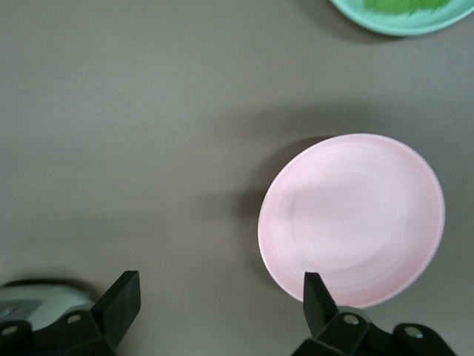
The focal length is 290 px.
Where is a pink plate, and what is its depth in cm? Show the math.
Position in the image: (352, 211)
Opposite edges: (262, 207), (442, 230)
Size in the image = √((442 − 262)² + (230 − 207)²) = 181 px
Physical size ≈ 19.7 cm
Depth = focal length × physical size ÷ size in the image = 290 × 19.7 ÷ 181 = 31.6 cm
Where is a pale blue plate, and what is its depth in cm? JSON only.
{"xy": [422, 22], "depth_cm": 27.2}
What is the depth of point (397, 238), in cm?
33.1
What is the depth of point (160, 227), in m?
0.327
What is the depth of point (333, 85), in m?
0.294
